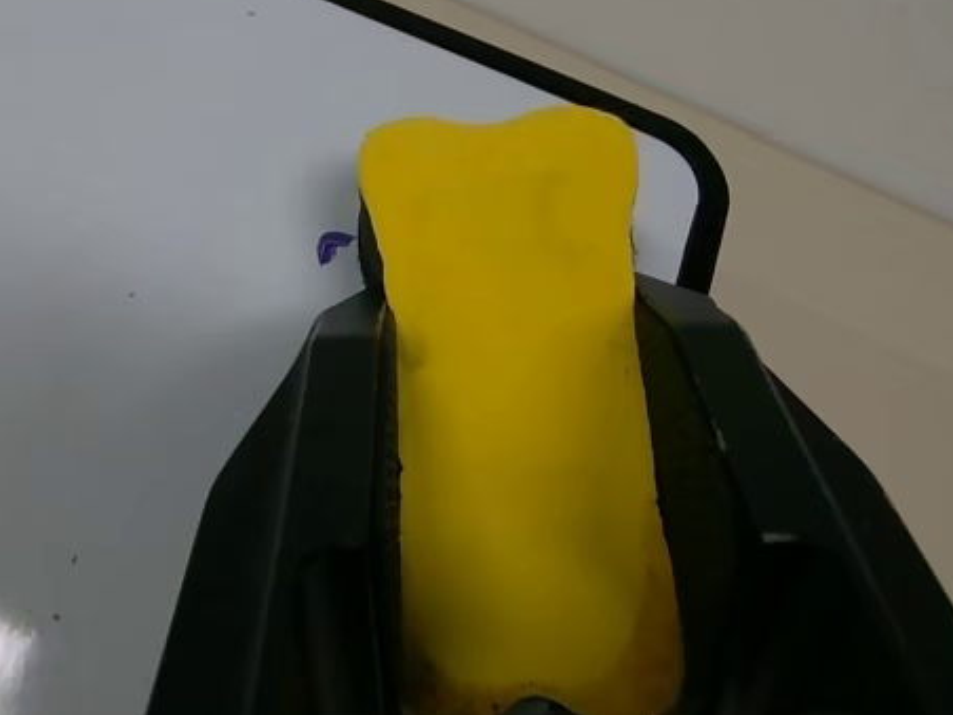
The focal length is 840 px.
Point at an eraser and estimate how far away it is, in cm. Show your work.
Pixel: (519, 368)
Edge pixels: (495, 123), (547, 697)
Apparent size = sqrt((547 - 495)^2 + (697 - 123)^2) = 576 px
Physical size: about 6.3 cm
Depth = focal length * physical size / apparent size = 840 * 6.3 / 576 = 9.2 cm
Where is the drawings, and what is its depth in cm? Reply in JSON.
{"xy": [334, 249], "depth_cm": 12.9}
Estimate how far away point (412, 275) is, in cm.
9.4
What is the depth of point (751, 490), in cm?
6.4
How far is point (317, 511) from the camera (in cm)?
6.2
